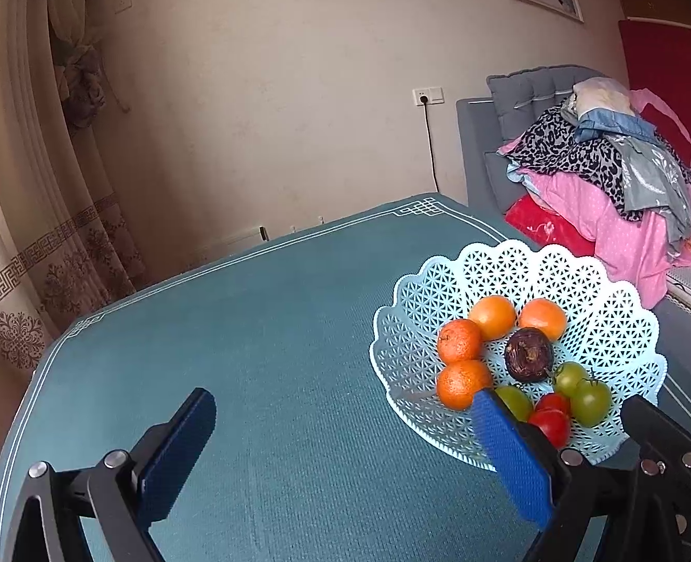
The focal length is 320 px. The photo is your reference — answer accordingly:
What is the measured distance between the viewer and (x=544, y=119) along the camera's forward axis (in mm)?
1238

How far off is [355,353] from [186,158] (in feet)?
4.248

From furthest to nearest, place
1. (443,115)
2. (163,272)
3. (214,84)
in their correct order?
(443,115) > (163,272) > (214,84)

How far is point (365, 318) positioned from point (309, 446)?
0.486ft

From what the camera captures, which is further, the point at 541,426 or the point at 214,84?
the point at 214,84

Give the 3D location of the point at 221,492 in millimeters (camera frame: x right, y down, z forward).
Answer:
(-91, 152, 183)

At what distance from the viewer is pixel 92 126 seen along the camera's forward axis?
0.947 m

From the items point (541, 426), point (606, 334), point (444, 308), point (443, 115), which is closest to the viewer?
point (541, 426)

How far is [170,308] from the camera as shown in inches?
16.58

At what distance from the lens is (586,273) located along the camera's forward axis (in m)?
0.219

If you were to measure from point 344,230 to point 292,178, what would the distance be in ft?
3.226

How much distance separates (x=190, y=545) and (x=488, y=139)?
1.830m

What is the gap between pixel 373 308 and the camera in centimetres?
33.4

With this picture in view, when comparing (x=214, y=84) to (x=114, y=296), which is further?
(x=214, y=84)

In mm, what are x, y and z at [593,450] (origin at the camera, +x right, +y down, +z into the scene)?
(137, 89, 116)

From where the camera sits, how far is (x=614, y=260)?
84.9 cm

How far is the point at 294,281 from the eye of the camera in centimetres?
41.4

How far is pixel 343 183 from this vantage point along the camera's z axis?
147.9 cm

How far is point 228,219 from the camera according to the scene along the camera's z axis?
1.376m

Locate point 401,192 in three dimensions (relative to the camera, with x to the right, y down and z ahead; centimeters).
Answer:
(28.8, -45.8, 159.1)

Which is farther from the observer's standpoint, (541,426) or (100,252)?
(100,252)

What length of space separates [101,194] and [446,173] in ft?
5.550

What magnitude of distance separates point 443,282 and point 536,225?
1303mm
